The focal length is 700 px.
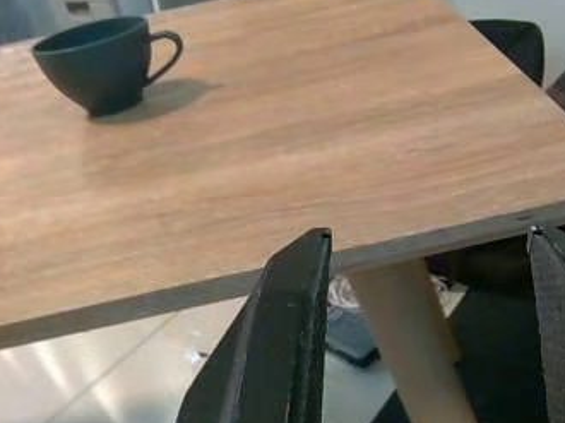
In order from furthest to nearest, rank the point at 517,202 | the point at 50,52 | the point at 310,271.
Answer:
the point at 50,52 → the point at 517,202 → the point at 310,271

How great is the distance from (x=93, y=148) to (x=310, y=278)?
1.519 feet

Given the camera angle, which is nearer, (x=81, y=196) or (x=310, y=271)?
(x=310, y=271)

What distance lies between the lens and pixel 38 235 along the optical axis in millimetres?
419

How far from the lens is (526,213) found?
1.045ft

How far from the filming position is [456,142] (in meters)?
0.395

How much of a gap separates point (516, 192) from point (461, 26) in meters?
0.298

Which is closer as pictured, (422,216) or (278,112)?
(422,216)

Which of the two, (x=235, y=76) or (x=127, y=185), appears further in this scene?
(x=235, y=76)

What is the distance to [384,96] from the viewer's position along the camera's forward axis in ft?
1.582

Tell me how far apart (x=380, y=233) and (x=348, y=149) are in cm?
10.1

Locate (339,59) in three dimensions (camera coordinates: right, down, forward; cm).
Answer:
(4.9, -13.0, 58.3)

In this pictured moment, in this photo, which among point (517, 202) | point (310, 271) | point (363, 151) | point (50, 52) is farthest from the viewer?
point (50, 52)

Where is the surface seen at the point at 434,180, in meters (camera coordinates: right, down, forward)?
(0.081, -0.016, 0.363)

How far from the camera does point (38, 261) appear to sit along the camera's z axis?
1.285ft

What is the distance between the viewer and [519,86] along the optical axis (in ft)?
1.461

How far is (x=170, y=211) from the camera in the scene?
406mm

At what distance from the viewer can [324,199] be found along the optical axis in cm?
37.4

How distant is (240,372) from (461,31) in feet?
1.812

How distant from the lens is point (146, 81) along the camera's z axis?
23.45 inches

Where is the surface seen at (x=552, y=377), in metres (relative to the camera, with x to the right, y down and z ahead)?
(0.038, 0.023, 0.096)

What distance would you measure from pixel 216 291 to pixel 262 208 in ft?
0.209

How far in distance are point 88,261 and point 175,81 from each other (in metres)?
0.285
